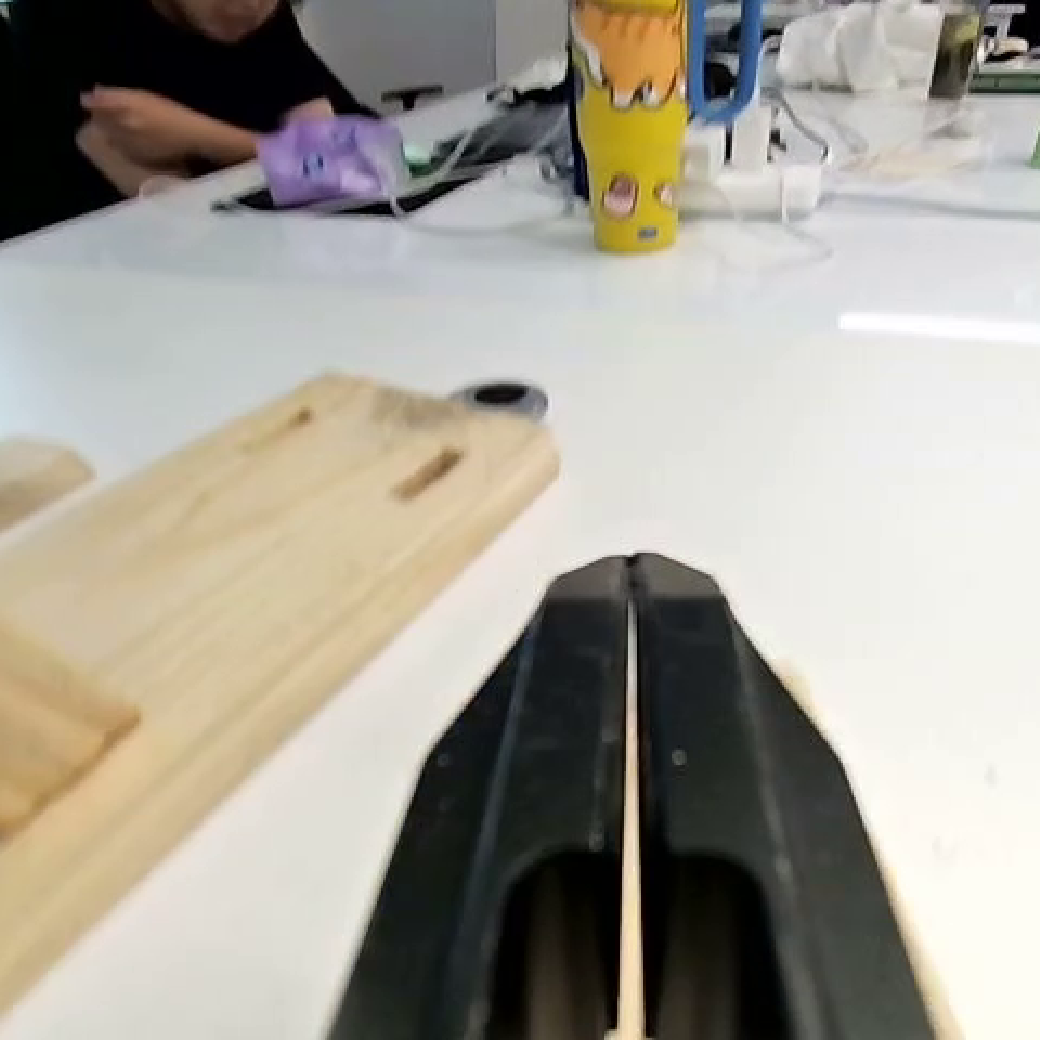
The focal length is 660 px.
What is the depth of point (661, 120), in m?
0.473
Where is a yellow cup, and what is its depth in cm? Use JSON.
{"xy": [629, 42], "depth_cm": 43.8}
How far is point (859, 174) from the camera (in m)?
0.668
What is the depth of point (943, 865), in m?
0.155
